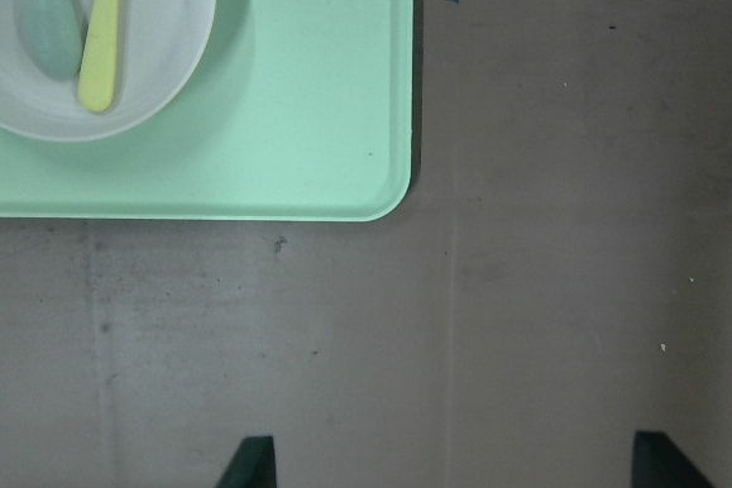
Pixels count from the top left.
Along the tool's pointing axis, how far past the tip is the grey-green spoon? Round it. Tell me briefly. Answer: 0.22 meters in the pointing direction.
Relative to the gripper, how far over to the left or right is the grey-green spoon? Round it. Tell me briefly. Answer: From here, 0.23 meters to the left.
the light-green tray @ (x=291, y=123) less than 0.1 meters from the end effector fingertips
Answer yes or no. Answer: No
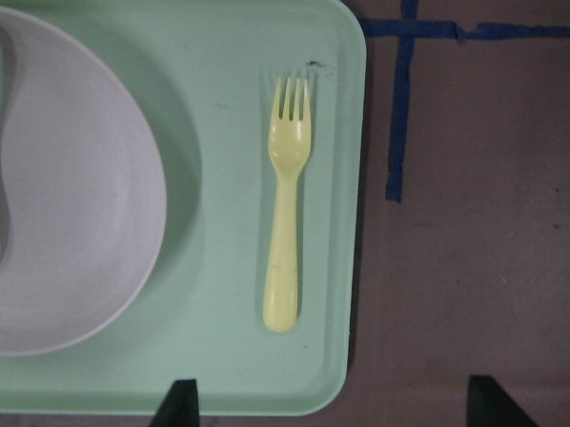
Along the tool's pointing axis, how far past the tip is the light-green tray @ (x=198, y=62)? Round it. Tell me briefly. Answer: 0.11 meters in the pointing direction.
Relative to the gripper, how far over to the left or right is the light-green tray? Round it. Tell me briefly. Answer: From here, 0.07 meters to the left.
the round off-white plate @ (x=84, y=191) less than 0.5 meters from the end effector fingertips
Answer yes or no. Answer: Yes
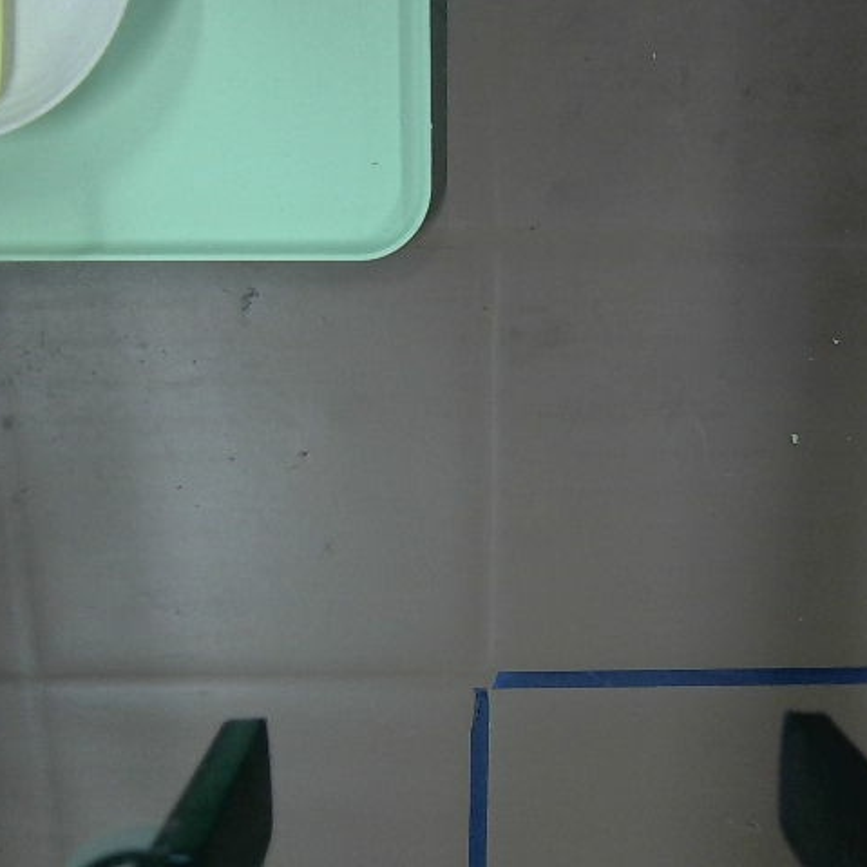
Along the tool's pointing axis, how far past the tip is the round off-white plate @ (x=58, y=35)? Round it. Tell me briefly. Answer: 0.24 meters in the pointing direction.
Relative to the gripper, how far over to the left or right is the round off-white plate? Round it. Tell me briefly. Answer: From here, 0.19 meters to the left.
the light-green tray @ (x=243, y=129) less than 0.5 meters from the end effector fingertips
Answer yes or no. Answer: Yes
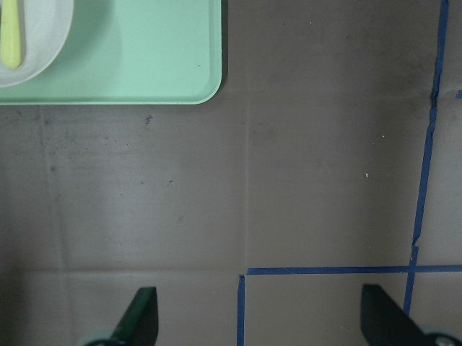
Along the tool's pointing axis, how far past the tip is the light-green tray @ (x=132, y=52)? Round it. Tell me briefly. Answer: 0.24 meters in the pointing direction.
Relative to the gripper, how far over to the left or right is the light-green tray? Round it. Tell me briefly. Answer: From here, 0.13 meters to the left.
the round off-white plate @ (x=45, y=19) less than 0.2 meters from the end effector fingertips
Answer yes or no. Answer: No
